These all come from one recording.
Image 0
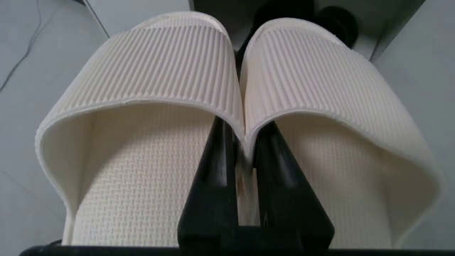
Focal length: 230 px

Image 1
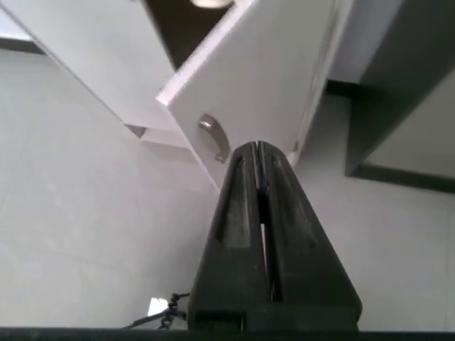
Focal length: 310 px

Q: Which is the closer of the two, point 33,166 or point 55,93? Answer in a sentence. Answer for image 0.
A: That would be point 33,166.
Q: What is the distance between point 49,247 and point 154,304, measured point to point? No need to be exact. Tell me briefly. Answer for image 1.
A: Close to 40 centimetres.
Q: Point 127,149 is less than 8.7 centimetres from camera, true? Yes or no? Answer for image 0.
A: No
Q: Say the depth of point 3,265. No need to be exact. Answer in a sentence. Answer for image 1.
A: It's roughly 104 centimetres from the lens.
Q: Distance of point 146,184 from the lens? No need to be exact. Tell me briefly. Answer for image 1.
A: Around 100 centimetres.
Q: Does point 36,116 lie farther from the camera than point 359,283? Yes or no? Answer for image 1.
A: Yes
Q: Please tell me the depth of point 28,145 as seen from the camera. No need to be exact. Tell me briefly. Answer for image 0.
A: 79 centimetres.
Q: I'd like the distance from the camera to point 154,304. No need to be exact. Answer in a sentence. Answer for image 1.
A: Its depth is about 94 centimetres.
